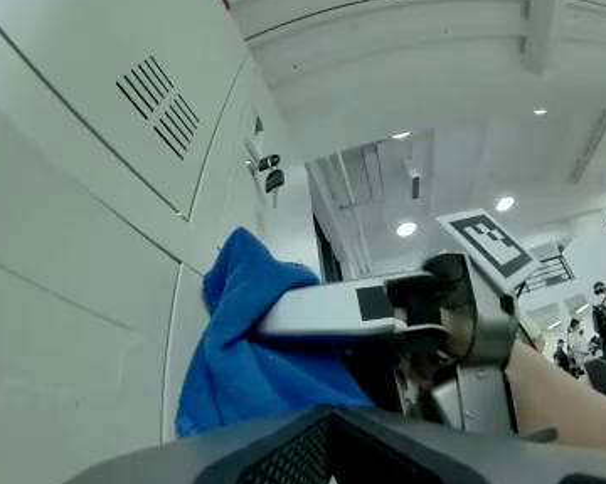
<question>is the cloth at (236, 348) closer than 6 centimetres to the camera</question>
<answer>nope</answer>
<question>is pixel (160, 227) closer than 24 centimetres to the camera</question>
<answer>yep</answer>
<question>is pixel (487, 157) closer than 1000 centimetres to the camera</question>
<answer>yep</answer>
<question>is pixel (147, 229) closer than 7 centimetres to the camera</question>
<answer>nope</answer>
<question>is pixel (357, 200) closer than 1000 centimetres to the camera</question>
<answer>yep</answer>
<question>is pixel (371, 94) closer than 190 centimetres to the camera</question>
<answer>yep</answer>
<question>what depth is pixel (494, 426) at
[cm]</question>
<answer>about 8.5 centimetres</answer>
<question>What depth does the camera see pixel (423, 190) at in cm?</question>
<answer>about 516.4 centimetres</answer>
